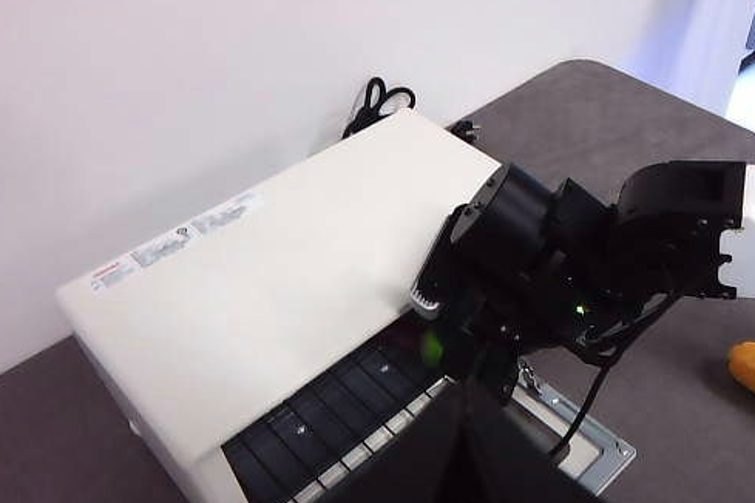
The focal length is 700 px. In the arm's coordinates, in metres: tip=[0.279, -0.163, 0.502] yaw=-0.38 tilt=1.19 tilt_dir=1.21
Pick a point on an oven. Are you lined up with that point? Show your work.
Oven: pixel (280, 281)
Where the gripper would land if it went straight down: below the picture
Offset right in the picture ~ -0.152 m
Offset up in the picture ~ 0.322 m
Picture right, in the arm's axes = (cos(yaw), sin(yaw)) = (cos(-0.38), sin(-0.38)) = (0.929, -0.371)
Picture up, in the arm's axes = (-sin(yaw), cos(yaw)) = (0.371, 0.929)
Move = offset right * picture right + offset up * picture up = -0.152 * (0.929, -0.371) + 0.322 * (0.371, 0.929) = (-0.022, 0.356) m
New position = tip + move = (0.279, -0.163) + (-0.022, 0.356) = (0.257, 0.193) m
Distance to move = sqrt((-0.022)**2 + 0.356**2) = 0.357 m
Lined up (within 0.02 m)? 0.357 >= 0.02, so no
